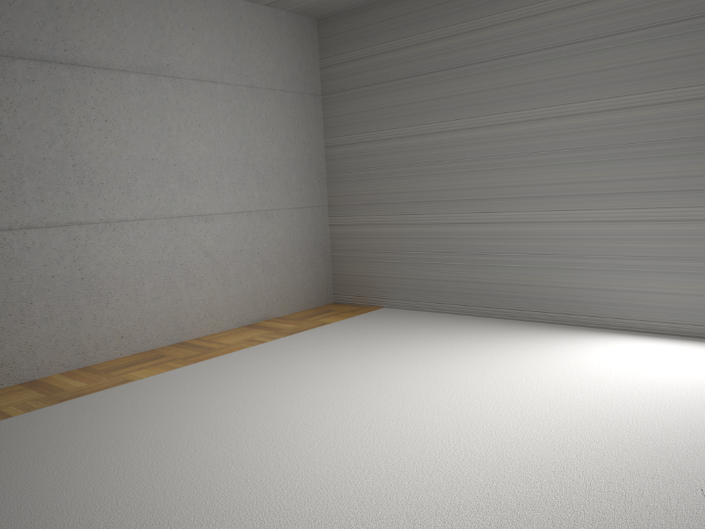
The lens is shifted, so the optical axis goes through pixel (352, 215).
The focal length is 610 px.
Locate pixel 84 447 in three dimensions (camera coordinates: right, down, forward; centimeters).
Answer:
(-136, 117, 308)

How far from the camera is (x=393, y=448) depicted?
9.35 feet

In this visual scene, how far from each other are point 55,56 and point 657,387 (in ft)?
15.2

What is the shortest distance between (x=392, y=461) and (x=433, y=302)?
3300 mm

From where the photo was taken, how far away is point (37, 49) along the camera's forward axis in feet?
14.6

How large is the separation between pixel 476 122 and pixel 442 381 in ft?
8.53

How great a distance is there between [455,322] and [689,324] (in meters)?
1.85

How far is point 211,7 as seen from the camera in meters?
5.64

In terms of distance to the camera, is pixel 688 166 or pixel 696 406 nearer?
pixel 696 406

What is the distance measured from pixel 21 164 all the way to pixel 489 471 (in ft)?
12.2

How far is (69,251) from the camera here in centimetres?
459

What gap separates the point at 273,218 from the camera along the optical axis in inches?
242

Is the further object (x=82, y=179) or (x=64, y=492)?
(x=82, y=179)

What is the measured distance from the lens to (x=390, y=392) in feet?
12.0

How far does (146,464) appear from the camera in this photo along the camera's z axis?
2833 millimetres

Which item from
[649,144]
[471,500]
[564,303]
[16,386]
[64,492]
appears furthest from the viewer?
[564,303]

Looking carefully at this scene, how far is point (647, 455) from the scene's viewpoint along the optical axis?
2628 millimetres

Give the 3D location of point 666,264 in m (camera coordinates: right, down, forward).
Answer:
(2.36, 0.36, 4.56)

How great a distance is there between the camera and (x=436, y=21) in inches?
225

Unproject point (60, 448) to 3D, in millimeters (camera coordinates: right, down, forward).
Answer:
(-1476, 1178, 3080)

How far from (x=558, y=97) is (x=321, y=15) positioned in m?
2.82

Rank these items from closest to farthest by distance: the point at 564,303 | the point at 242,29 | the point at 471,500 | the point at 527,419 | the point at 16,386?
the point at 471,500 → the point at 527,419 → the point at 16,386 → the point at 564,303 → the point at 242,29

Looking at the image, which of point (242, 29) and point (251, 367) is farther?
point (242, 29)
